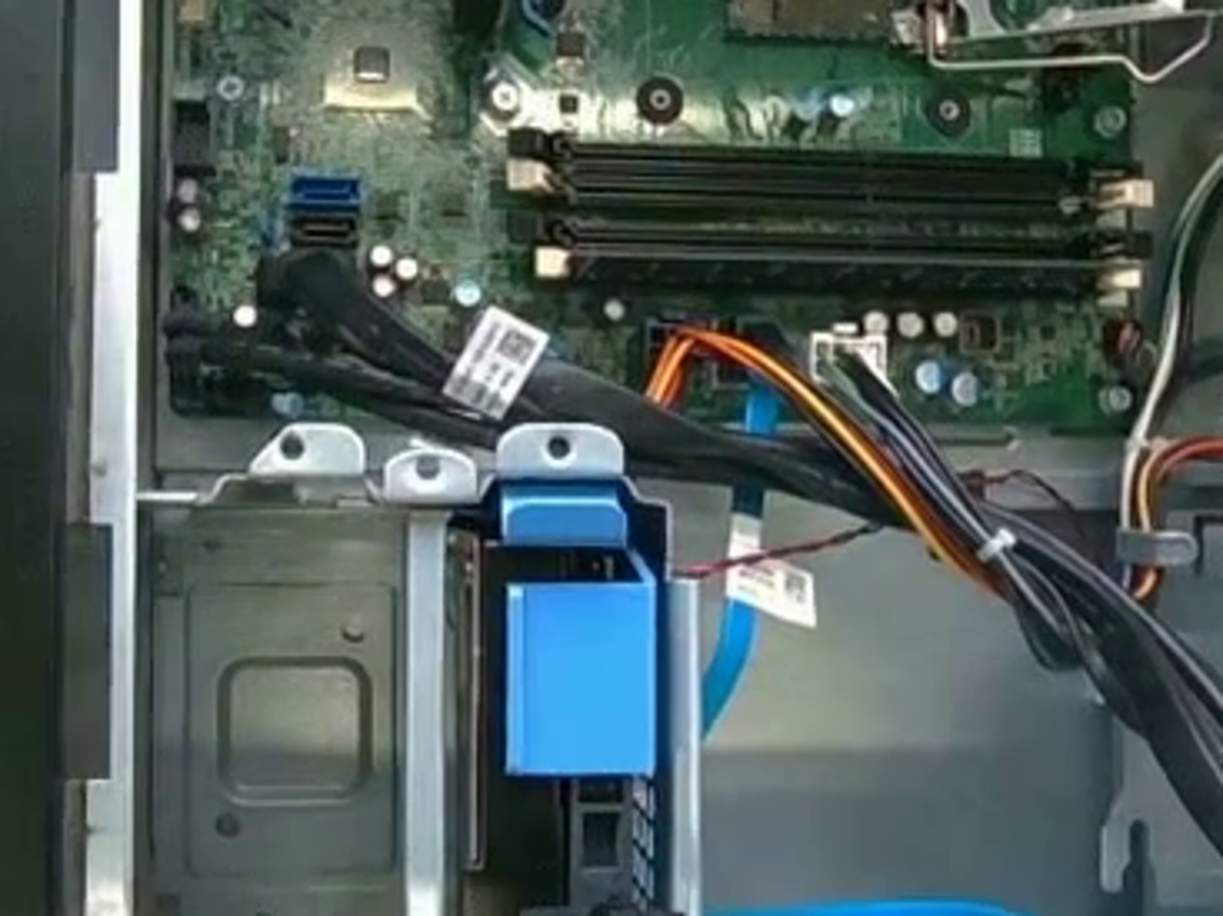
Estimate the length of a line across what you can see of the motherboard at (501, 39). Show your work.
Actual span ≈ 22.9 cm
Edge pixels: (168, 39), (1091, 39)
Span in pixels = 1091 - 168 = 923 px
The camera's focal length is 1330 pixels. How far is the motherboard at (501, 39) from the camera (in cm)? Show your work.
Distance from the camera = focal length · actual span / span in pixels = 1330 · 22.9 / 923 = 33.0 cm
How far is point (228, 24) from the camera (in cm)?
31.9
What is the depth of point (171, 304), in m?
0.310
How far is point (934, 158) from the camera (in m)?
0.329
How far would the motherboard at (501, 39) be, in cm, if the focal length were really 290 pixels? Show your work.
Distance from the camera = focal length · actual span / span in pixels = 290 · 22.9 / 923 = 7.2 cm
